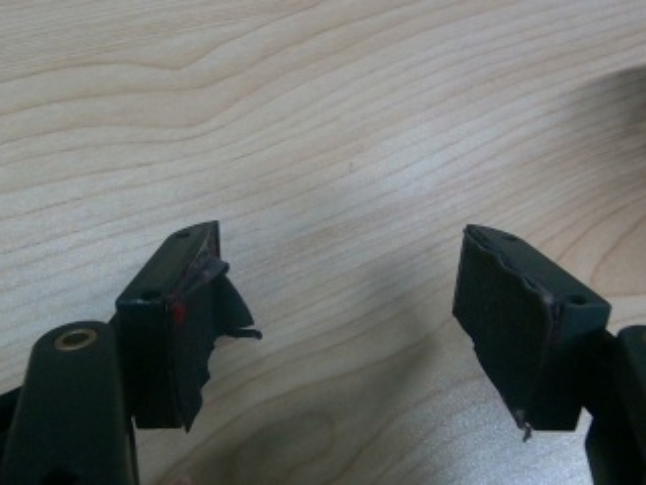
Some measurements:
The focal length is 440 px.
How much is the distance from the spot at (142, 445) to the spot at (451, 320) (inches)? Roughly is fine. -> About 3 in
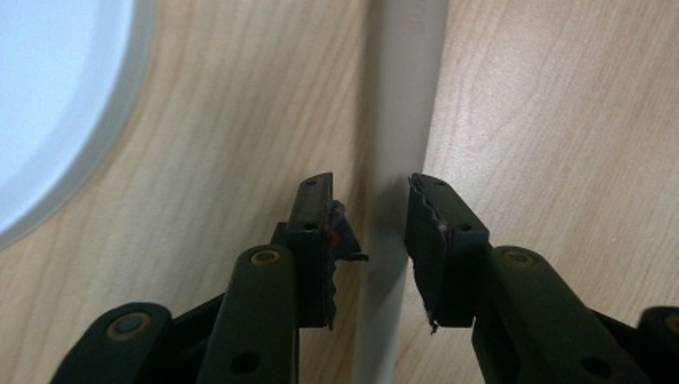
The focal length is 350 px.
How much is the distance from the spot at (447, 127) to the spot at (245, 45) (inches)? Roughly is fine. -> About 3 in
